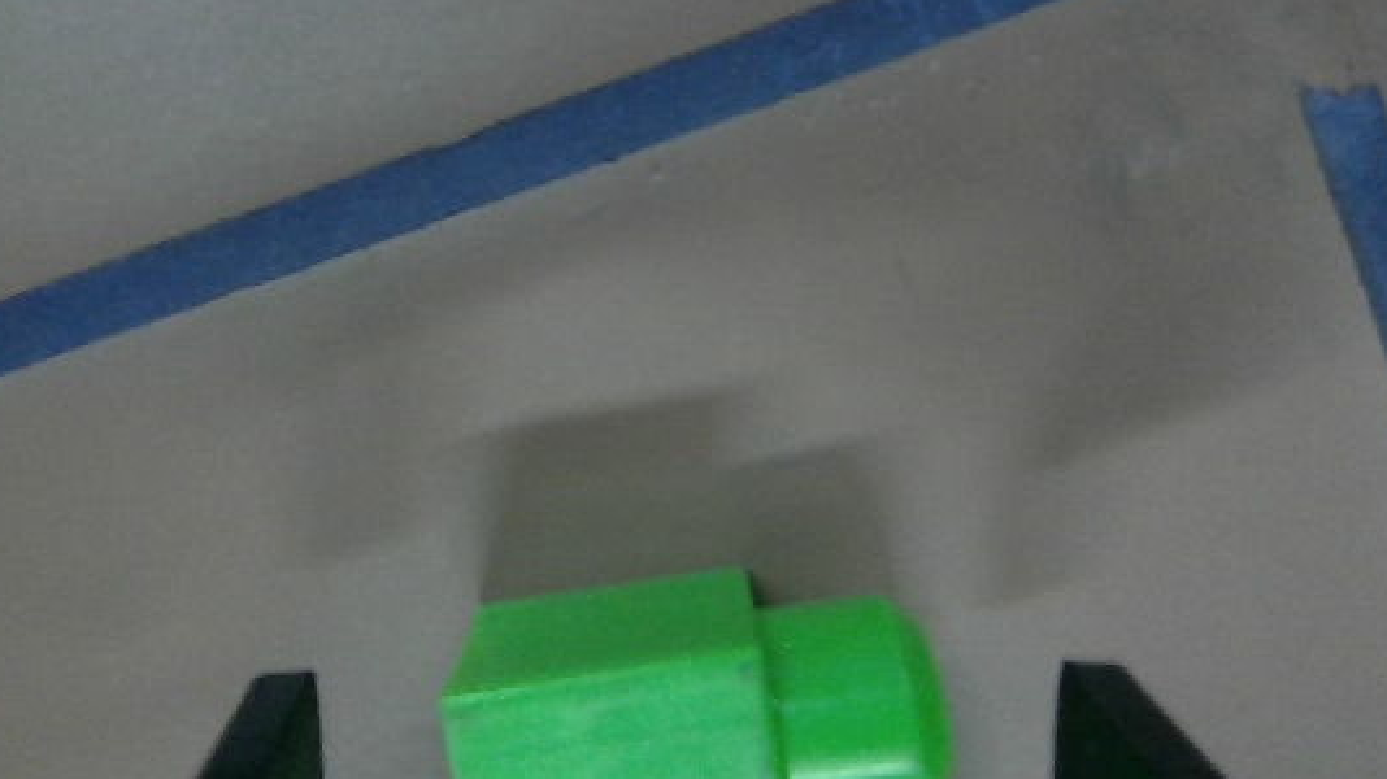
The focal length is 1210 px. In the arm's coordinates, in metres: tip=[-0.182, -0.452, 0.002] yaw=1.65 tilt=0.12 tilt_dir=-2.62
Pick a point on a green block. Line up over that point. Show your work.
Green block: pixel (658, 730)
Going straight down, the gripper lands at: (681, 696)
Offset right in the picture ≈ -0.003 m
Offset up in the picture ≈ 0.004 m
Picture right, in the arm's axes = (cos(yaw), sin(yaw)) = (cos(1.65), sin(1.65)) = (-0.079, 0.997)
Picture up, in the arm's axes = (-sin(yaw), cos(yaw)) = (-0.997, -0.079)
Move = offset right × picture right + offset up × picture up = -0.003 × (-0.079, 0.997) + 0.004 × (-0.997, -0.079) = (-0.004, -0.003) m
Goal = tip + move = (-0.182, -0.452) + (-0.004, -0.003) = (-0.186, -0.455) m
Distance to move = √((-0.004)² + (-0.003)²) = 0.005 m
Lined up before moving (within 0.02 m)? 0.005 < 0.02, so yes
